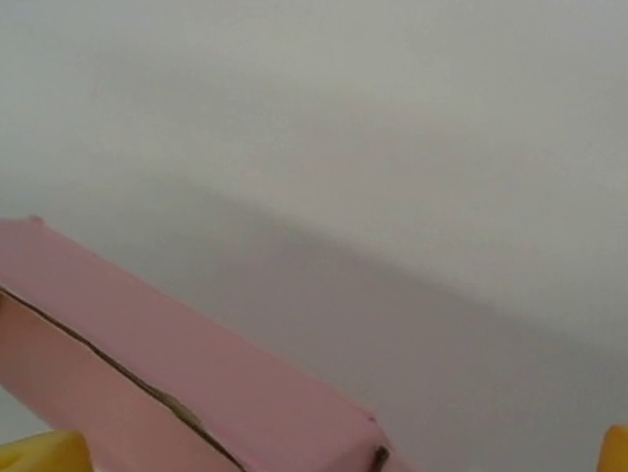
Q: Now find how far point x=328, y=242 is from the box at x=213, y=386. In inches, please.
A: 6.5 in
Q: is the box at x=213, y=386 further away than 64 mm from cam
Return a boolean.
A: true
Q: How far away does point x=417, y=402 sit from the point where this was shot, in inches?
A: 9.3 in
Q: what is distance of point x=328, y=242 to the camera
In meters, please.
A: 0.285 m
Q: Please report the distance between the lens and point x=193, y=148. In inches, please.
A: 13.6 in
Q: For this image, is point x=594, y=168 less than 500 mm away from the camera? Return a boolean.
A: true
